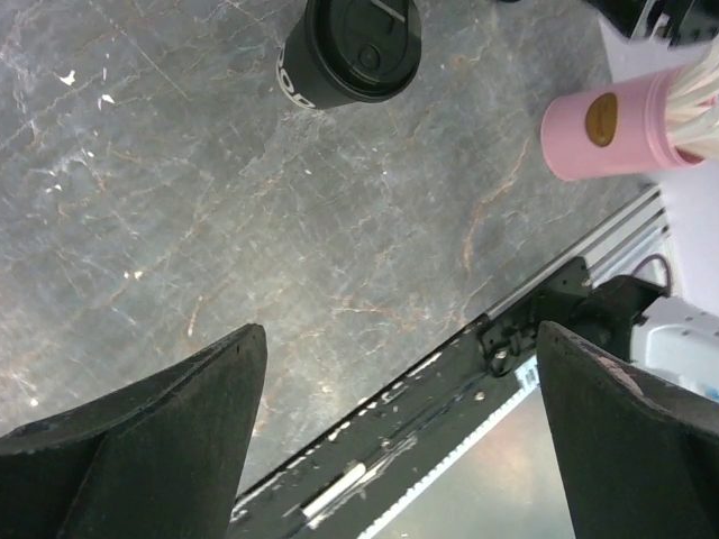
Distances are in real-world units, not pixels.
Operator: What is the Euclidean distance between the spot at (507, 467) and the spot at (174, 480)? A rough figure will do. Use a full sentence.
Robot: The distance separating the spot at (507, 467) and the spot at (174, 480) is roughly 23 in.
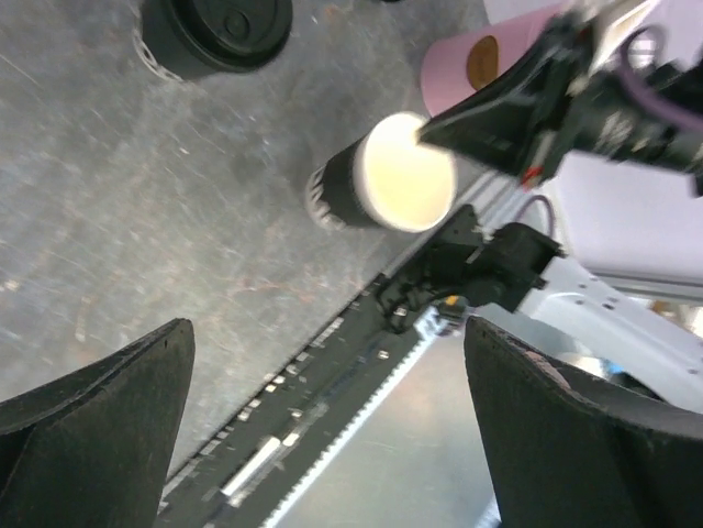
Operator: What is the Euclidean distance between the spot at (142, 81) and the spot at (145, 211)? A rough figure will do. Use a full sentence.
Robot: The distance separating the spot at (142, 81) and the spot at (145, 211) is roughly 4 in.
